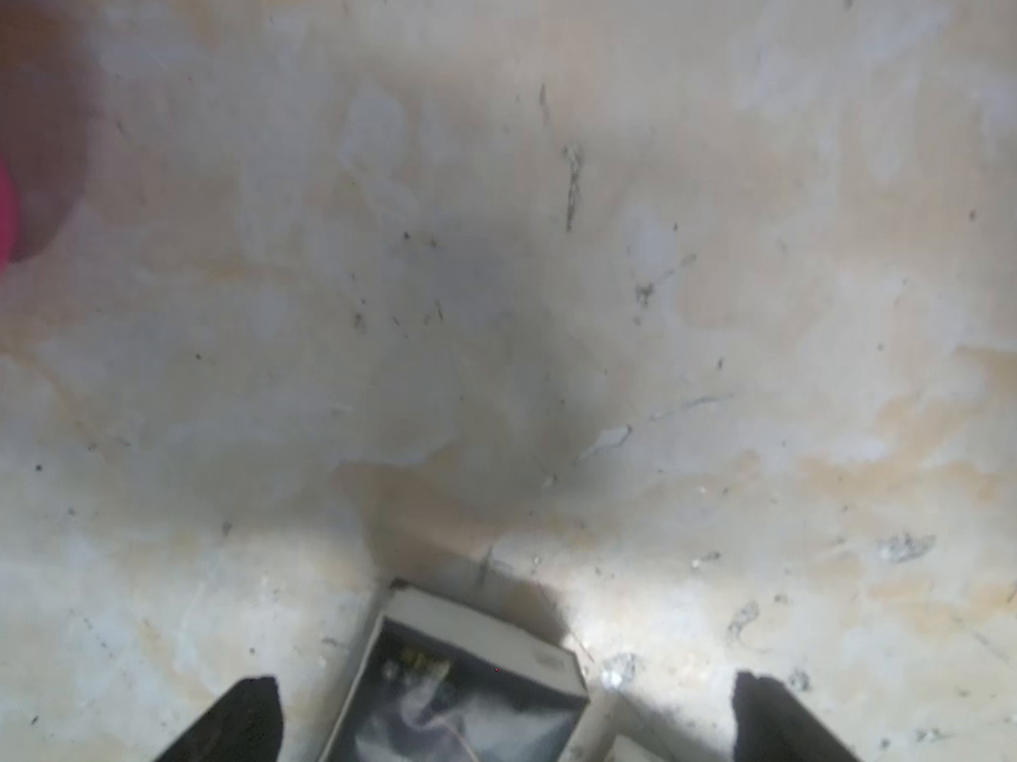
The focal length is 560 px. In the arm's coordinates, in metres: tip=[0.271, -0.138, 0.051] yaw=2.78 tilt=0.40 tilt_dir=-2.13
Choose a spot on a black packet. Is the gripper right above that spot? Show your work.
Black packet: pixel (466, 700)
Spot straight below the gripper: (507, 622)
Offset right in the picture ≈ -0.009 m
Offset up in the picture ≈ -0.010 m
Picture right, in the arm's axes = (cos(yaw), sin(yaw)) = (cos(2.78), sin(2.78)) = (-0.935, 0.354)
Picture up, in the arm's axes = (-sin(yaw), cos(yaw)) = (-0.354, -0.935)
Move = offset right × picture right + offset up × picture up = -0.009 × (-0.935, 0.354) + (-0.010) × (-0.354, -0.935) = (0.012, 0.006) m
New position = tip + move = (0.271, -0.138) + (0.012, 0.006) = (0.283, -0.132) m
Distance to move = √(0.012² + 0.006²) = 0.013 m
Lined up (within 0.02 m)? 0.013 < 0.02, so yes
